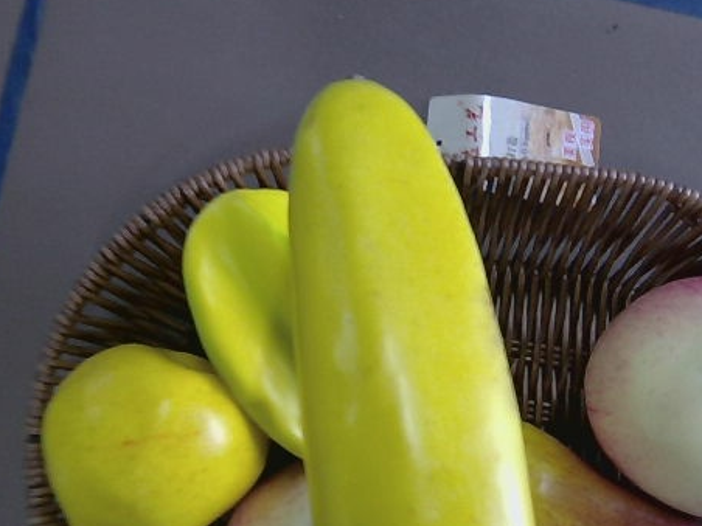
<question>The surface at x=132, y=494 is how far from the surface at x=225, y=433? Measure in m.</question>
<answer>0.033 metres</answer>
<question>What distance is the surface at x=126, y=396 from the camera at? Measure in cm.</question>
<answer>22.4 centimetres</answer>
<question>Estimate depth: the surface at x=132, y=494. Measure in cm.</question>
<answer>21.8 centimetres</answer>
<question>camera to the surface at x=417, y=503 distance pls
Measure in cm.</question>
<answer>11.0 centimetres</answer>
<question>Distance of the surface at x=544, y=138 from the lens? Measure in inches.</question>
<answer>11.9 inches</answer>
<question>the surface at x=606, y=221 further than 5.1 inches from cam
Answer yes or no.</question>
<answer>yes</answer>
